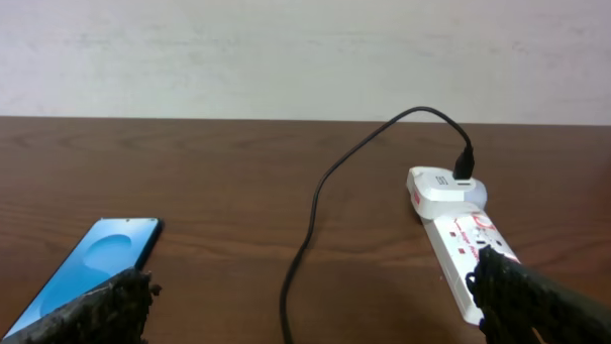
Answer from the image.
**Point (x=442, y=246) is how far from the camera?**
31.2 cm

**which one closer to camera, point (x=531, y=20) or point (x=466, y=336)?**
point (x=466, y=336)

**How far does the camera sit from point (x=393, y=53)?**
54.6 cm

**the camera and point (x=174, y=155) less than 20 cm apart? (Y/N)**
N

**If I'm looking through this camera, how far away is point (x=557, y=167)?**
47.3 cm

**How much is the distance from point (x=466, y=336) to point (x=174, y=155)?**
43.6 cm

**I'd like the distance from the camera to point (x=441, y=11).**
51.1 cm

